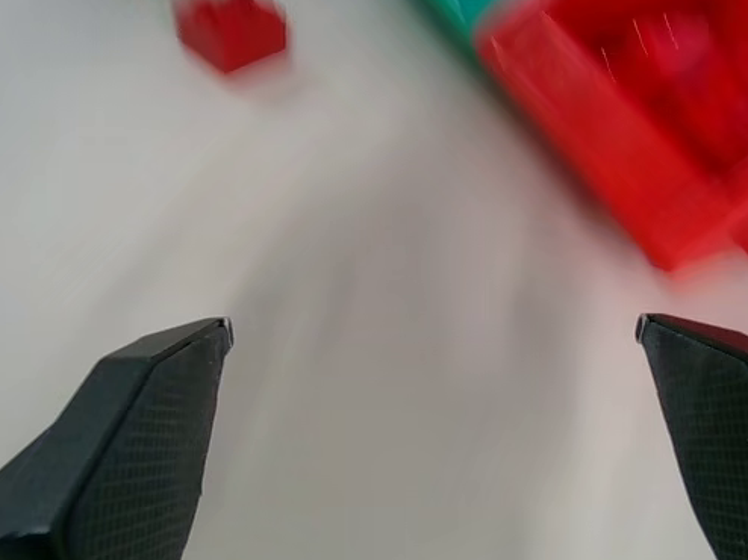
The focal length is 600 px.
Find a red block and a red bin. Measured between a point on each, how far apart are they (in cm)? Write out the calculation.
Red block: pixel (229, 24), depth ≈ 22.1 cm
Red bin: pixel (660, 152), depth ≈ 19.1 cm
Offset across the image ≈ 15.7 cm
Depth offset = 22.1 - 19.1 = 3.0 cm
Total distance = √(offset across the image² + depth offset²) = √(15.7² + 3.0²) = 16.0 cm
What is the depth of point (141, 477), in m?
0.07
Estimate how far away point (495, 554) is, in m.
0.14
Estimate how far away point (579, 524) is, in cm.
14.5
